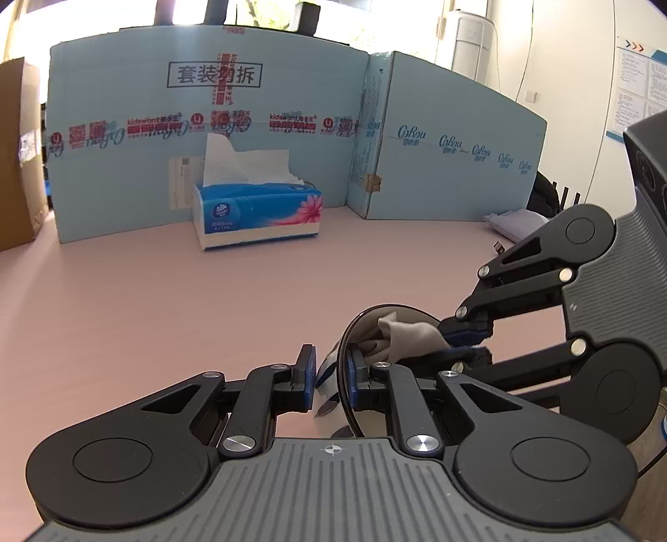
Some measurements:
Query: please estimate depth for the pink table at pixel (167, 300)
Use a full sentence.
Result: The camera sees the pink table at pixel (167, 300) at a depth of 26.3 centimeters.
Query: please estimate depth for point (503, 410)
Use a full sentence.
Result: The camera sees point (503, 410) at a depth of 7.4 centimeters.
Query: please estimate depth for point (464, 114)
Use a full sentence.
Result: The camera sees point (464, 114) at a depth of 46.4 centimeters.
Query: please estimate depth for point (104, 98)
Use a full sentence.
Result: The camera sees point (104, 98) at a depth of 26.0 centimeters.
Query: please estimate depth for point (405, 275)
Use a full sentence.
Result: The camera sees point (405, 275) at a depth of 36.9 centimeters.
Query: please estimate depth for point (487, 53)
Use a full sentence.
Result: The camera sees point (487, 53) at a depth of 161.0 centimeters.
